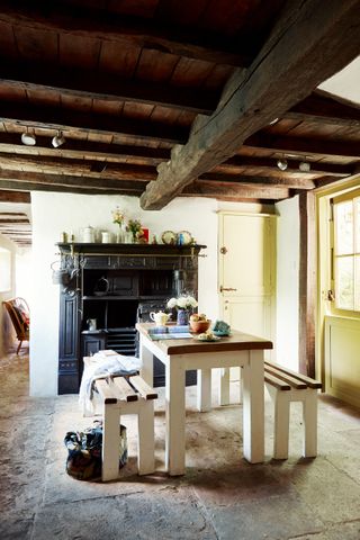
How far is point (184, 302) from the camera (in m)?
3.246
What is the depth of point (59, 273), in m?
4.188
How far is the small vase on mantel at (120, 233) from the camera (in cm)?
455.9
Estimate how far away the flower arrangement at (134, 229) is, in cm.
449.2
